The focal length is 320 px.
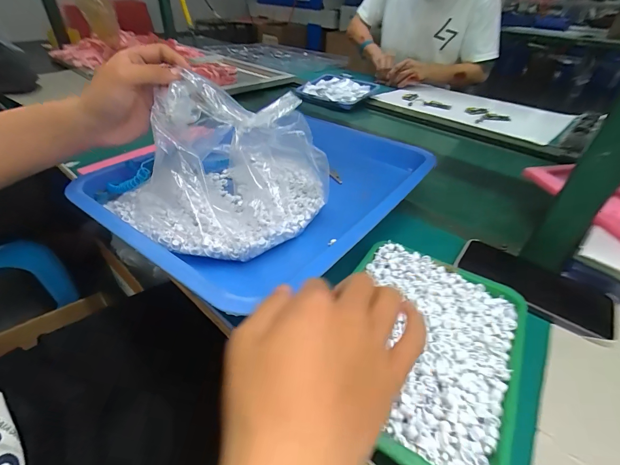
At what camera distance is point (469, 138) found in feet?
2.61

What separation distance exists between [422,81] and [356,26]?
0.48 meters

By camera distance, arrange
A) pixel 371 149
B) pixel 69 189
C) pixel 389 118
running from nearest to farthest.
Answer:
pixel 69 189 → pixel 371 149 → pixel 389 118

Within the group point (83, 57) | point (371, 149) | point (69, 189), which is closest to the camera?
point (69, 189)

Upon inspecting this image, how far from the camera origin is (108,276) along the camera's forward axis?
100.9cm

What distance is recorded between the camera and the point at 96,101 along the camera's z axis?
0.33m

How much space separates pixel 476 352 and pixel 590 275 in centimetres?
21.1

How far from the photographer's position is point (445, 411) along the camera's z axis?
9.32 inches

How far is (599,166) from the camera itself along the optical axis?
30.9 centimetres

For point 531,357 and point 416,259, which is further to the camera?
point 416,259

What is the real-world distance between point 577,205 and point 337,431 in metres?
0.35

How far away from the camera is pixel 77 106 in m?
0.33

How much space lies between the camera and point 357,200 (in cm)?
53.1

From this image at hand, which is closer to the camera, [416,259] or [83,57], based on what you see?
[416,259]

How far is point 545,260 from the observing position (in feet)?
1.28

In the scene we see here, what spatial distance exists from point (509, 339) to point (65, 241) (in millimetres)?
1140

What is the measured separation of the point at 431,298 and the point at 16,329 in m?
1.15

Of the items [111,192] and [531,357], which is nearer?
[531,357]

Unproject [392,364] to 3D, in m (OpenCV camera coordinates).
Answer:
(0.050, 0.081, 0.195)

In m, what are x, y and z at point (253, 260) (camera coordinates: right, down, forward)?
(-0.059, 0.029, 0.334)

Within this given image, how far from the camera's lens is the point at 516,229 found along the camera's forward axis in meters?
0.49

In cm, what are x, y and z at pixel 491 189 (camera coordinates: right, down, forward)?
(32.9, -7.8, 57.5)

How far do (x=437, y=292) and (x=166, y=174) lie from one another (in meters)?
0.31
